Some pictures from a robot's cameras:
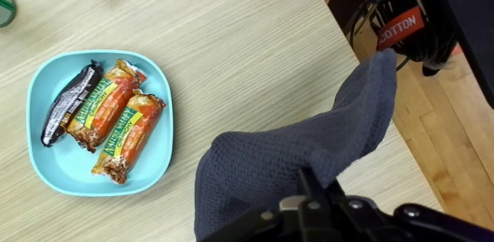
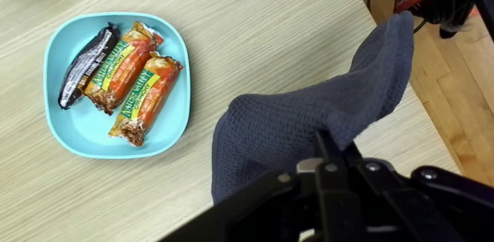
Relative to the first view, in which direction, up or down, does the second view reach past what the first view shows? down
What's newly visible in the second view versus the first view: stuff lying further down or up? down
